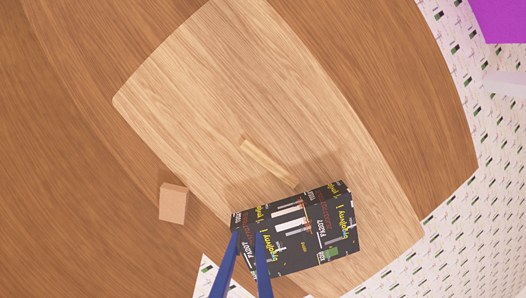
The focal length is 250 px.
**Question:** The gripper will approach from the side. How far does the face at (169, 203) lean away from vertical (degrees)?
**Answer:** 90 deg.

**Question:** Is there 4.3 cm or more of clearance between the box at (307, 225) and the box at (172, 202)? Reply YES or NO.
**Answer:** YES.

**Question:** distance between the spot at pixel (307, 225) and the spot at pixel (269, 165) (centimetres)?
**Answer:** 11.2 cm.

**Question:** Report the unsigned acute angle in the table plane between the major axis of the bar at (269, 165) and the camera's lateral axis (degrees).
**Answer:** 40 deg.

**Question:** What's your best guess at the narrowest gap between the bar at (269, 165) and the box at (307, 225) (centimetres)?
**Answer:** 1.6 cm.

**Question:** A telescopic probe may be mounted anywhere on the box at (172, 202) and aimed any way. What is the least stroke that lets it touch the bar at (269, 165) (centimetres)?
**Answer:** 11.0 cm.

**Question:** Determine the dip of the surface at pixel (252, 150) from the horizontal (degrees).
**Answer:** 1 deg.

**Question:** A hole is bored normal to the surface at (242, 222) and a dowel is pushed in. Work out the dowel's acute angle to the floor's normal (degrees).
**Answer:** 89 deg.

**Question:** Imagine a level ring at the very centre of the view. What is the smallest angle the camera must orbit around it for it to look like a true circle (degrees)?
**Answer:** 17 deg.

